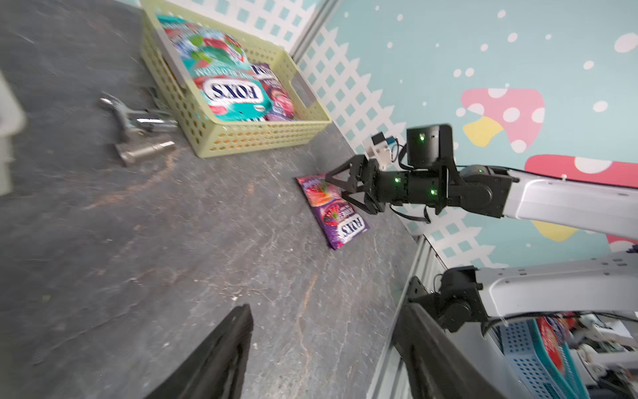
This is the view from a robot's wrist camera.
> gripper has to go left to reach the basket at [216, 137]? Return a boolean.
True
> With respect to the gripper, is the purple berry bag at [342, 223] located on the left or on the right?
Should be right.
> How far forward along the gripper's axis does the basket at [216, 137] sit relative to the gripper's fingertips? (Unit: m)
0.239 metres along the approach axis.
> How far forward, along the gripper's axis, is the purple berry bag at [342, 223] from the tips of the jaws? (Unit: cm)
Approximately 30.4 centimetres.
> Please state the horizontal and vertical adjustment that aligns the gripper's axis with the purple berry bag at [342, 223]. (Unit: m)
You'd move 0.040 metres to the right and 0.159 metres down.
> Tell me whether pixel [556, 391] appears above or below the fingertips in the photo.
Pixel [556, 391] appears below the fingertips in the photo.
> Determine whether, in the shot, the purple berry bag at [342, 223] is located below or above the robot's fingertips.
The purple berry bag at [342, 223] appears above the robot's fingertips in the shot.
